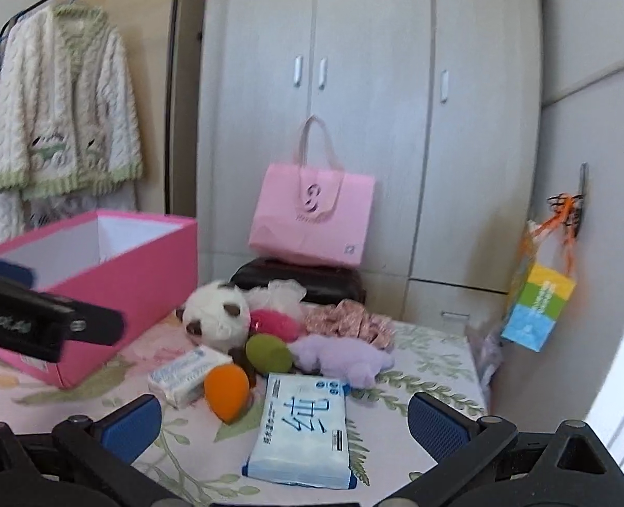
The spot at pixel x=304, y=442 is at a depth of 267 millimeters.
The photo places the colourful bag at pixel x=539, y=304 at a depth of 702 millimeters.
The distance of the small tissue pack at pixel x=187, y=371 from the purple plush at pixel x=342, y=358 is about 147 millimeters.
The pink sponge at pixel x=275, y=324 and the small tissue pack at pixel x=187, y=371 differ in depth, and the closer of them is the small tissue pack.
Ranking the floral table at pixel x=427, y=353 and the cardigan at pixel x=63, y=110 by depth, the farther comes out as the cardigan.
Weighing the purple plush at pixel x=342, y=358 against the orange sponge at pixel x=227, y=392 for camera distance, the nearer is the orange sponge.
